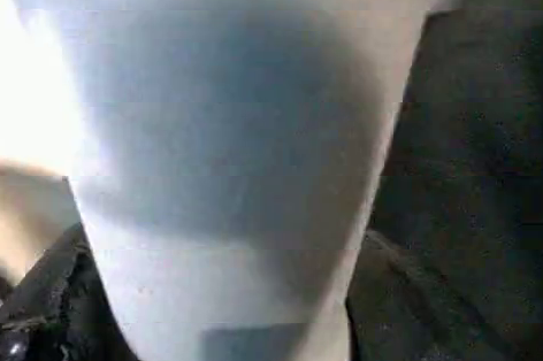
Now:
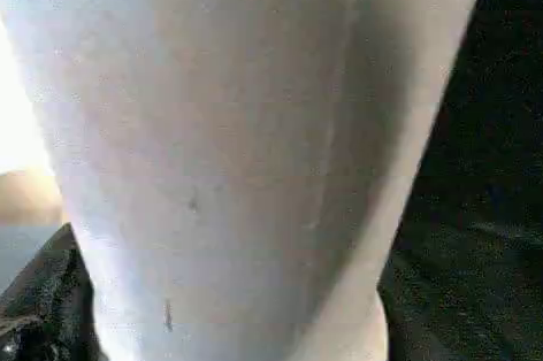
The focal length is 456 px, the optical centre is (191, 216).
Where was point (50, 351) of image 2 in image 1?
on the gripper
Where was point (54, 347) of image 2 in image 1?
on the gripper
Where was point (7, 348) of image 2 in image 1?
on the gripper
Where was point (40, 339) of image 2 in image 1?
on the gripper
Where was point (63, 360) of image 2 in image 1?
on the gripper
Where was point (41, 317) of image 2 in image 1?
on the gripper
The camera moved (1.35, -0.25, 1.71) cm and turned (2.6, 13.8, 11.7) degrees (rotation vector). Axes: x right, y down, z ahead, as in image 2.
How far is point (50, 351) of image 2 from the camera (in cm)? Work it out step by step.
Same point in image 1: it moves with the camera, so can't triangulate
Depth by eye ≈ 6.9 cm
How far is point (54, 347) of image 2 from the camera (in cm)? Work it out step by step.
Same point in image 1: it moves with the camera, so can't triangulate
Depth by eye ≈ 7.0 cm
